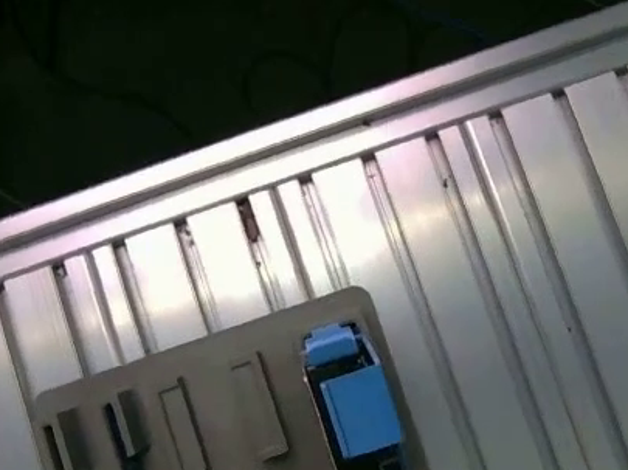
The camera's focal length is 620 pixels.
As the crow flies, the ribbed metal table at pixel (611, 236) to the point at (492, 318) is 85 millimetres.
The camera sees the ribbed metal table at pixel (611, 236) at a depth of 365 millimetres.
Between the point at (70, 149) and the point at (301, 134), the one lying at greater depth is the point at (70, 149).
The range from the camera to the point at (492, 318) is 360 millimetres.
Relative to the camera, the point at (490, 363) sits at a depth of 355 millimetres.
